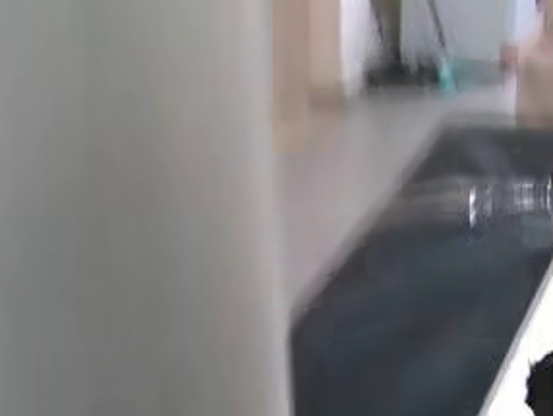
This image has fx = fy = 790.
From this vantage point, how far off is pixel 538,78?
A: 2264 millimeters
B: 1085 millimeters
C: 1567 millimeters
B: 1085 millimeters
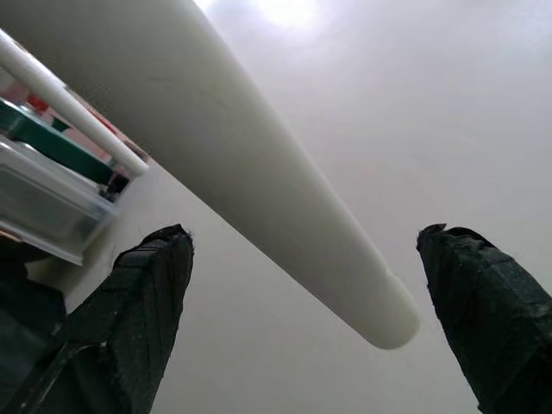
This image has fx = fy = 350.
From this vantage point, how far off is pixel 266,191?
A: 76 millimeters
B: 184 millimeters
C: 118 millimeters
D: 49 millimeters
A: 76 millimeters
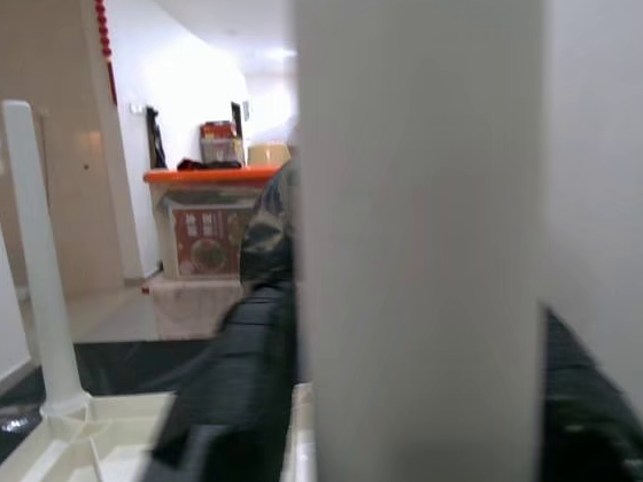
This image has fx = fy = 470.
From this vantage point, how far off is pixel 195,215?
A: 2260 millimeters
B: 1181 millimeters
B: 1181 millimeters
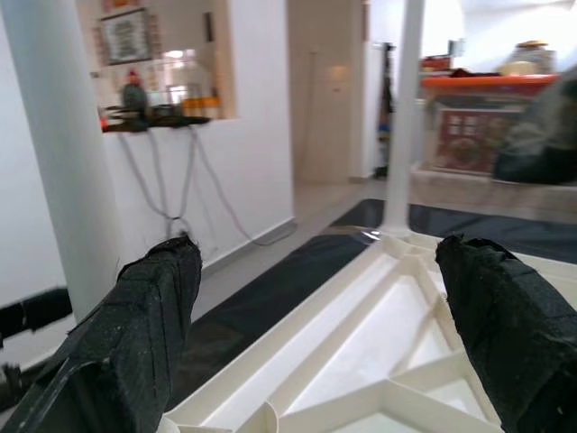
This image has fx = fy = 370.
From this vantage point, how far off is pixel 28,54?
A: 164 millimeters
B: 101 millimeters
A: 164 millimeters
